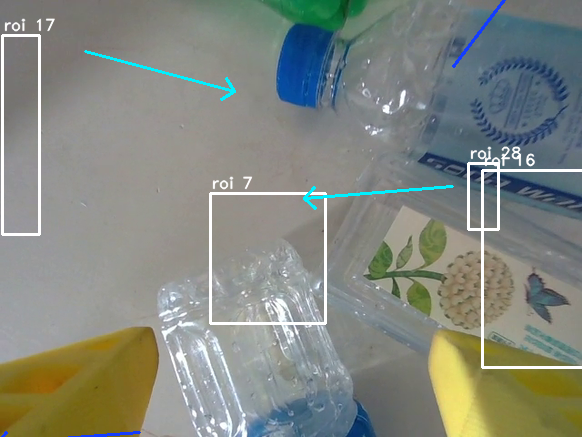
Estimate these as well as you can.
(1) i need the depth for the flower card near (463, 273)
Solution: Measured from the camera, the flower card near (463, 273) is 10.9 cm away.
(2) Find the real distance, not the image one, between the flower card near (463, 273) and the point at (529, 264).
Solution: Measured point to point, the flower card near (463, 273) and the point at (529, 264) are 2.0 cm apart.
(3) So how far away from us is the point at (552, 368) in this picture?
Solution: The depth of the point at (552, 368) is 7.1 cm.
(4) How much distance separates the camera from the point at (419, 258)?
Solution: The point at (419, 258) appears at a camera distance of 11.0 cm.
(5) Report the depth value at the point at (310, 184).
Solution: The depth at the point at (310, 184) is 17.8 cm.
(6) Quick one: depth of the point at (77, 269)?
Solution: Judging by eye, the point at (77, 269) is 19.3 cm from the camera.
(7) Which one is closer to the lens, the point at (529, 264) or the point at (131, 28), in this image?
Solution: Out of the point at (529, 264) and the point at (131, 28), closest to the camera is the point at (529, 264).
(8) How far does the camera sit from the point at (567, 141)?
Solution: The photo places the point at (567, 141) at a depth of 11.2 cm.
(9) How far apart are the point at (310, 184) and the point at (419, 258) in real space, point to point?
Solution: The distance separating the point at (310, 184) and the point at (419, 258) is roughly 8.0 cm.
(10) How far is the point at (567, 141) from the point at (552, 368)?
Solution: A string stretched from the point at (567, 141) to the point at (552, 368) would measure 7.7 cm.
